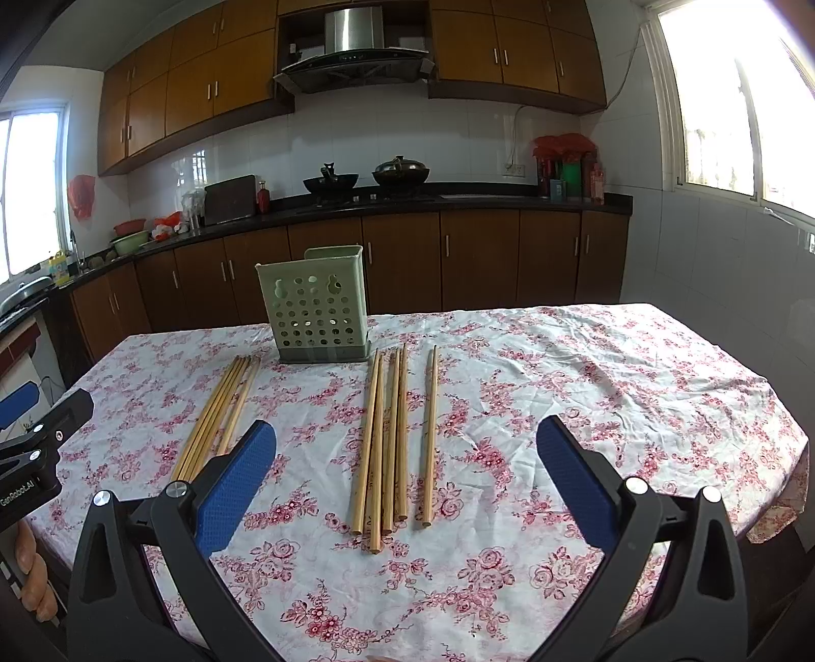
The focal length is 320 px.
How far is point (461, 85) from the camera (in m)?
1.390
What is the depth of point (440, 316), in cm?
53.5
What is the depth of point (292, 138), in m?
1.702
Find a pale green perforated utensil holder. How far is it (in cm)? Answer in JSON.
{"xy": [315, 295], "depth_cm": 37.2}
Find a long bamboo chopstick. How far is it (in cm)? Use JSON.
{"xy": [388, 472], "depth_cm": 24.4}
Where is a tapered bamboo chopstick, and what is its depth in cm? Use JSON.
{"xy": [357, 504], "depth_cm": 21.4}
